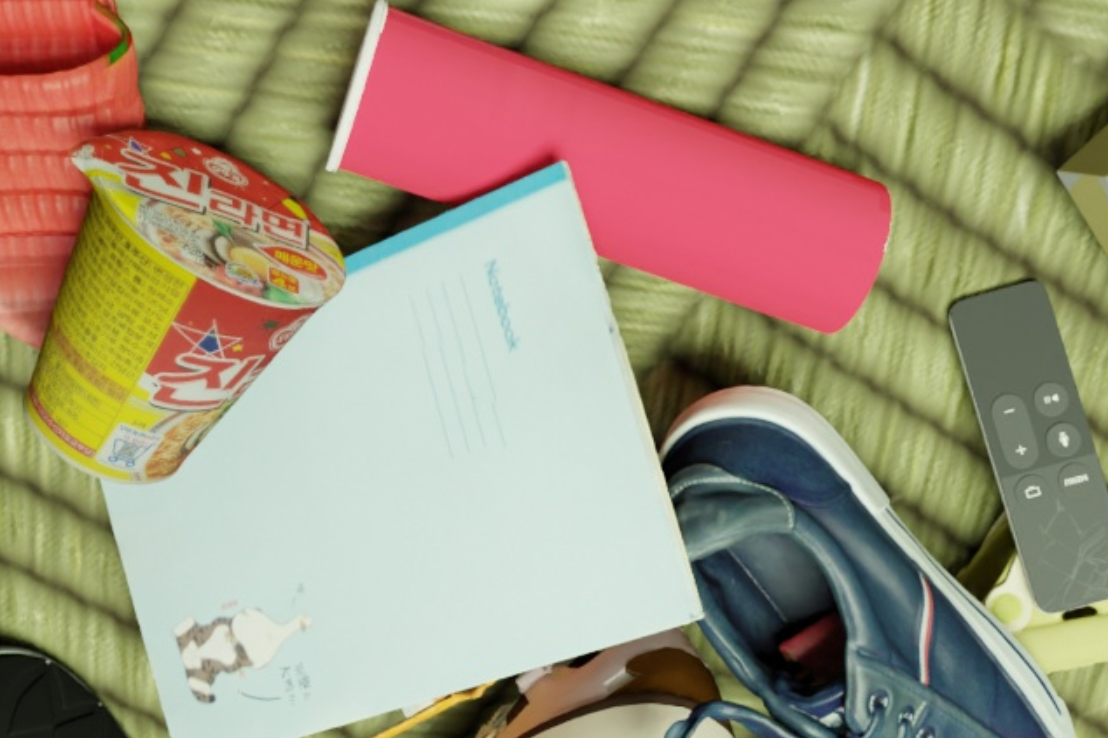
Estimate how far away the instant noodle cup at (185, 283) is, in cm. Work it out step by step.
Endpoints: (279, 184), (47, 439)
Real size: about 13.4 cm
Size in the image = sqrt((279 - 47)^2 + (439 - 184)^2) = 345 px
Focal length: about 1600 px
Distance = focal length * real size / size in the image = 1600 * 13.4 / 345 = 62.1 cm
